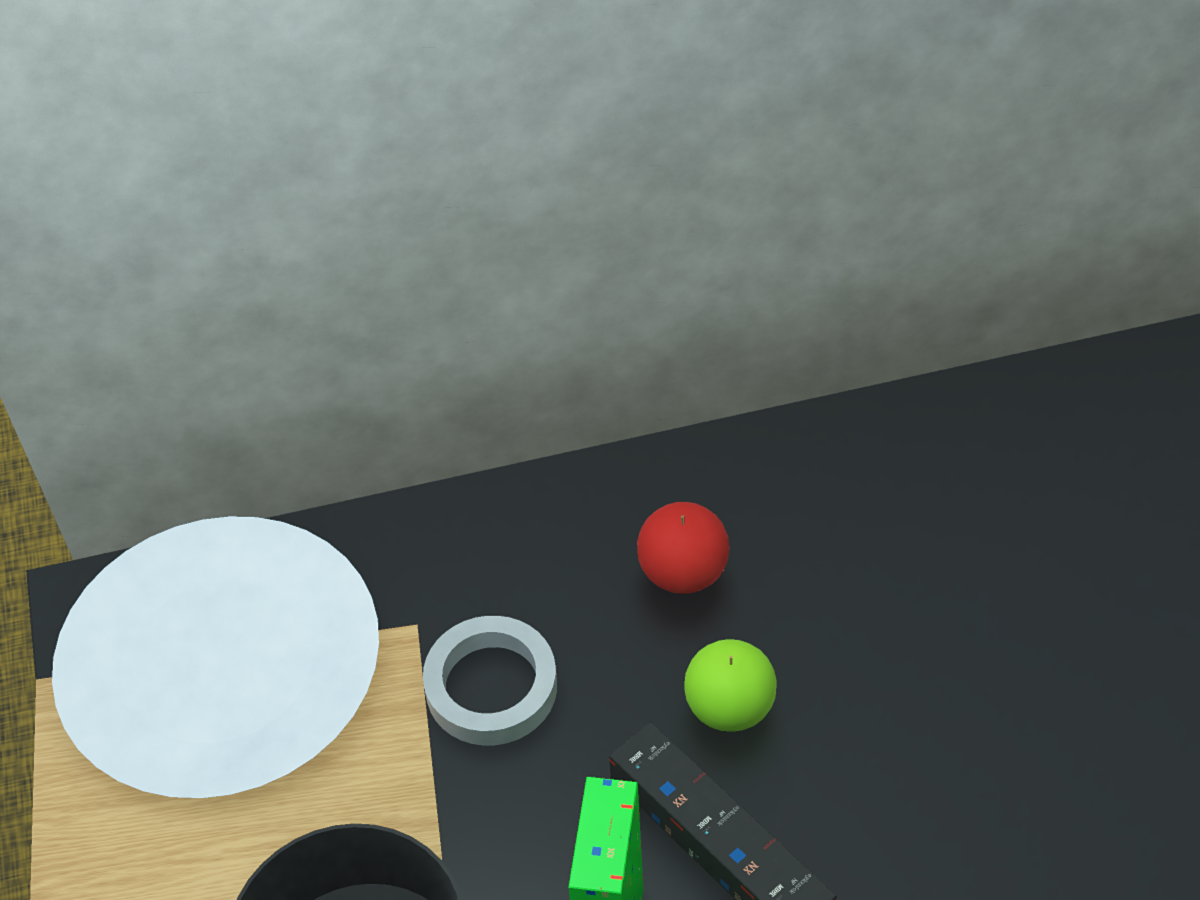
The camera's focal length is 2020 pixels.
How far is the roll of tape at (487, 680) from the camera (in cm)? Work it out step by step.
Real span ≈ 10.7 cm
Opposite edges: (423, 680), (556, 680)
Span in the image = 556 - 423 = 133 px
Distance = focal length × real span / span in the image = 2020 × 10.7 / 133 = 162.5 cm
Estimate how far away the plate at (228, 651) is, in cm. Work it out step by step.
Real span ≈ 26.6 cm
Opposite edges: (61, 718), (370, 595)
Span in the image = √((370 - 61)² + (718 - 595)²) = 333 px
Distance = focal length × real span / span in the image = 2020 × 26.6 / 333 = 161.4 cm
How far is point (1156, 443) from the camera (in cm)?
176.8
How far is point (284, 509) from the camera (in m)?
2.091
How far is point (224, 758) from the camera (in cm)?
160.8
